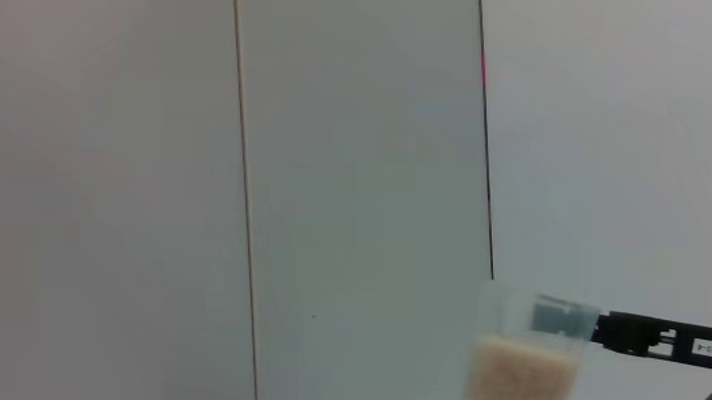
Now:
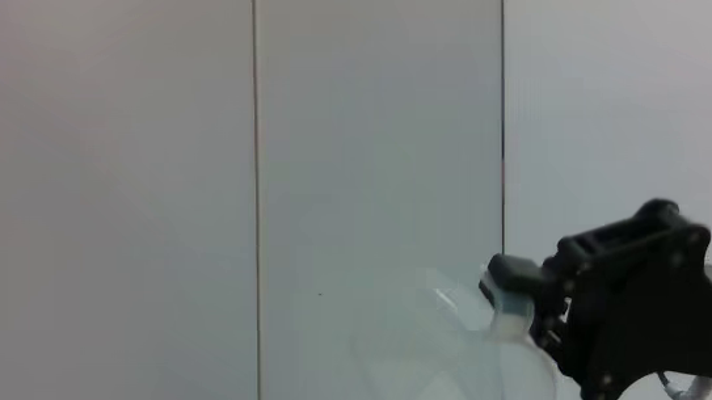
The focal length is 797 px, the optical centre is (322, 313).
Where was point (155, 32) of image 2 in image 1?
[140, 64]
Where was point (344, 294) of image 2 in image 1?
[338, 315]
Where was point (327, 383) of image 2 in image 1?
out of view
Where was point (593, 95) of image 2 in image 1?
[573, 105]
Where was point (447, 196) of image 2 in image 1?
[435, 211]
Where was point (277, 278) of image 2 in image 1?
[271, 303]
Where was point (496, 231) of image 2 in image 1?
[484, 243]
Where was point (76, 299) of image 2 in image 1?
[73, 337]
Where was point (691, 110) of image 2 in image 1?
[671, 117]
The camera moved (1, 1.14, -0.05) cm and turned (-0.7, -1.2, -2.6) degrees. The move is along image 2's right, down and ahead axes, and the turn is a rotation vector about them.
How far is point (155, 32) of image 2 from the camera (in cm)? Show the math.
In image 1: (140, 64)
Lens distortion: small
Without the rotation = (140, 64) rotated by (0.7, 1.2, 2.6) degrees = (168, 47)
Disparity in y = 47 - 32 = 15 px
Pixels from centre = 47 - 313 = -266 px
Depth = (focal length * move down - pixels from centre * move ahead) / disparity = (797 * 1.14 - (-266) * (-0.05)) / 15 = (908.58 - 13.3) / 15 = 895.28 / 15 = 59.7 cm
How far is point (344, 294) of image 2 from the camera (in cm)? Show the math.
In image 1: (338, 315)
Lens distortion: small
Without the rotation = (338, 315) rotated by (0.7, 1.2, 2.6) degrees = (355, 306)
Disparity in y = 306 - 294 = 12 px
Pixels from centre = 306 - 313 = -7 px
Depth = (focal length * move down - pixels from centre * move ahead) / disparity = (797 * 1.14 - (-7) * (-0.05)) / 12 = (908.58 - 0.35) / 12 = 908.23 / 12 = 75.7 cm
